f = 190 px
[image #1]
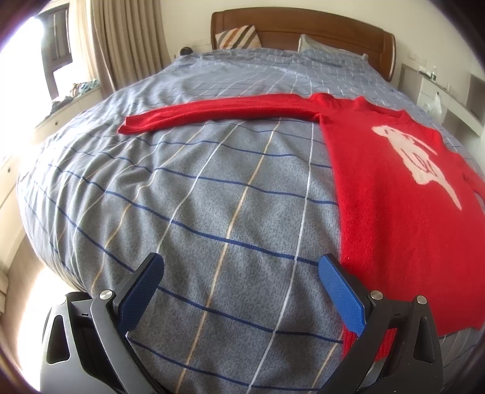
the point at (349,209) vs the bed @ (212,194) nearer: the point at (349,209)
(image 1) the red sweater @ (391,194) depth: 13.2 centimeters
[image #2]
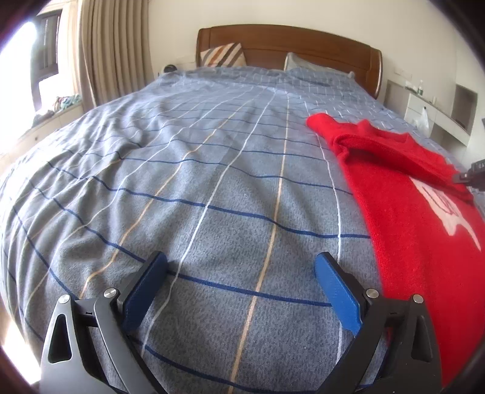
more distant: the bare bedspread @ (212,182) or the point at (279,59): the point at (279,59)
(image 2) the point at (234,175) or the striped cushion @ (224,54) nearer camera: the point at (234,175)
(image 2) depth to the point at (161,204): 13.2 centimeters
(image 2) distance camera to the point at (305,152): 20.8 centimeters
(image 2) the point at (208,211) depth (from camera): 12.7 centimeters
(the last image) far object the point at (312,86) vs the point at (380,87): the point at (380,87)
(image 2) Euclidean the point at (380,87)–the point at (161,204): 221.6 centimeters
